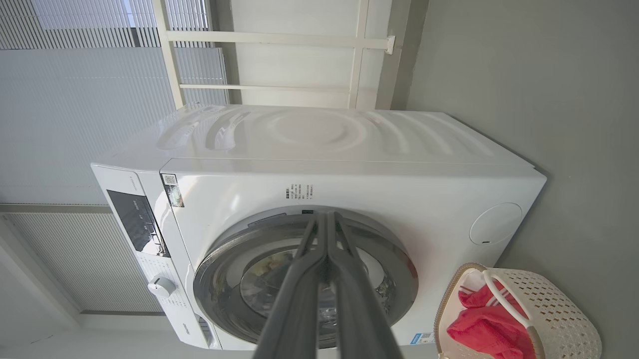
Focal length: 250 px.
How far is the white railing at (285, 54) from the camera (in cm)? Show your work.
Physical size ≈ 77.3 cm
Endpoints: (162, 54), (362, 54)
Size in the image = 362 − 162 = 200 px
Depth = focal length × physical size / size in the image = 250 × 77.3 / 200 = 96.6 cm
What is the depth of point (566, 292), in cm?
38.2
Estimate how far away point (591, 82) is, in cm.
34.8
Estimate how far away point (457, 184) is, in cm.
40.1
